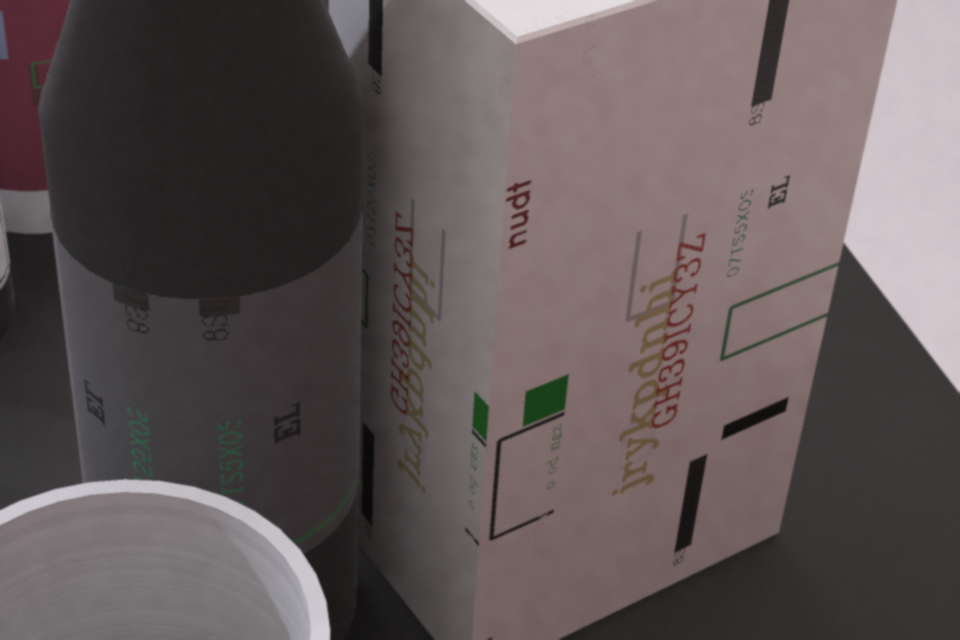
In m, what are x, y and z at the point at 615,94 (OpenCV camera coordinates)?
(0.024, -0.040, 0.337)

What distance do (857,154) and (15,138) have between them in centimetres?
24.3

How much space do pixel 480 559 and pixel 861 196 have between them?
6.041 ft

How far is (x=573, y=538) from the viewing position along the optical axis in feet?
1.358

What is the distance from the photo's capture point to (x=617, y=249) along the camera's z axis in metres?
0.363

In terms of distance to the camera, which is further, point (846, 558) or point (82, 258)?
point (846, 558)

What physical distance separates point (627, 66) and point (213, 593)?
0.120 metres

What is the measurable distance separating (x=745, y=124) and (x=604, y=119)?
0.037 metres

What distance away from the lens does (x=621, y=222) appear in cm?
35.9

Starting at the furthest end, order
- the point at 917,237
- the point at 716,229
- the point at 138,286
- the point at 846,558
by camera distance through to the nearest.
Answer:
the point at 917,237
the point at 846,558
the point at 716,229
the point at 138,286

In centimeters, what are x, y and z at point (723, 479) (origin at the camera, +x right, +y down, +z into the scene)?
(5.6, 3.7, 43.5)

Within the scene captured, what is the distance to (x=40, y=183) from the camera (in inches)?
20.85

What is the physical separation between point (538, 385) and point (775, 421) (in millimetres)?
82

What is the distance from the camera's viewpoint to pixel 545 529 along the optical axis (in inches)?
15.97

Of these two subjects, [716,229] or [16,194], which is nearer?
[716,229]

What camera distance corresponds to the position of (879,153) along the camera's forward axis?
7.363ft

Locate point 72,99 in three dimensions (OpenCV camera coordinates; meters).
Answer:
(-0.072, -0.039, 0.332)

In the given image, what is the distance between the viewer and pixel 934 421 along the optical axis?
0.499 m

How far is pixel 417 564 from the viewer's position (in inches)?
16.82

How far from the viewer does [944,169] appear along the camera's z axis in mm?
2226

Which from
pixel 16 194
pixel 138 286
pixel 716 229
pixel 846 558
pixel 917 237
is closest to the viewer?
pixel 138 286

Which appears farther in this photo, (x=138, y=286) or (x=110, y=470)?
(x=110, y=470)
